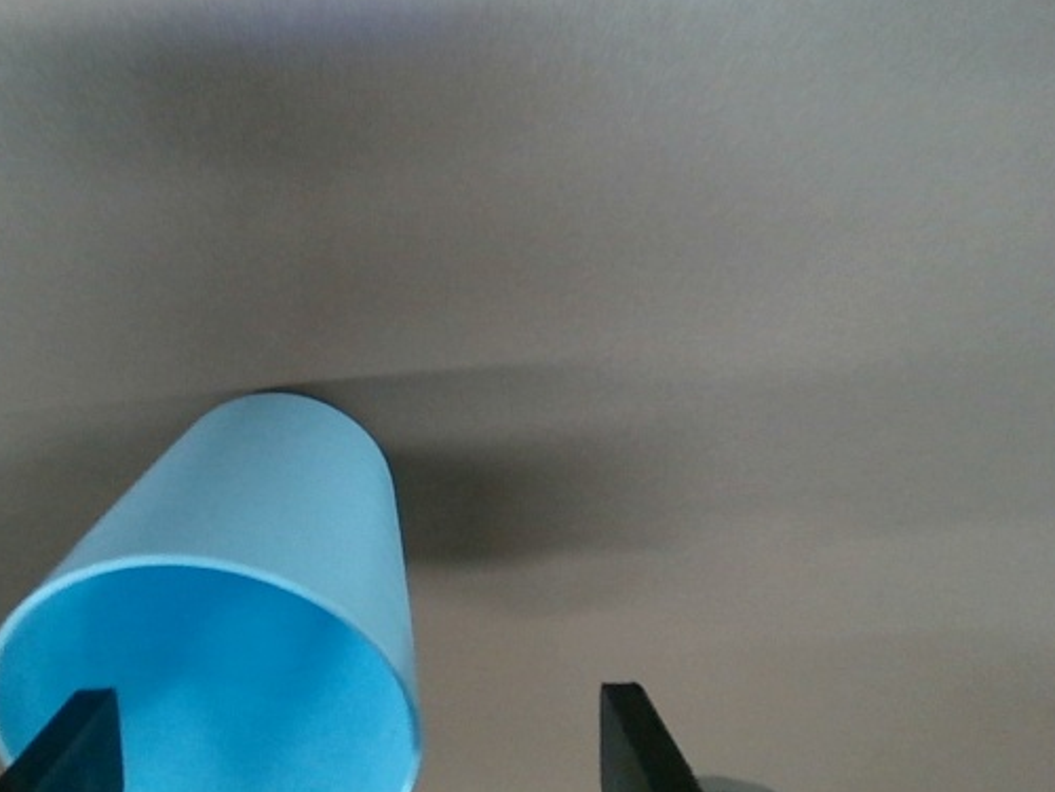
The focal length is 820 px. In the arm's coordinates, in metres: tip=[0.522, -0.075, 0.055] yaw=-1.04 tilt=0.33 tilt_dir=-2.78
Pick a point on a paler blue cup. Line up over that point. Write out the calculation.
Paler blue cup: at (235, 596)
Where the gripper would land: (364, 683)
Offset right in the picture ≈ -0.038 m
Offset up in the picture ≈ -0.012 m, ignoring height (the point only appears above the landing spot because of the viewpoint)
Picture right, in the arm's axes = (cos(yaw), sin(yaw)) = (cos(-1.04), sin(-1.04)) = (0.506, -0.862)
Picture up, in the arm's axes = (-sin(yaw), cos(yaw)) = (0.862, 0.506)
Move = offset right * picture right + offset up * picture up = -0.038 * (0.506, -0.862) + (-0.012) * (0.862, 0.506) = (-0.030, 0.027) m
Goal = tip + move = (0.522, -0.075) + (-0.030, 0.027) = (0.492, -0.048) m
Length of the move = sqrt((-0.030)^2 + 0.027^2) = 0.040 m
Lined up before moving (within 0.02 m)? 0.040 >= 0.02, so no
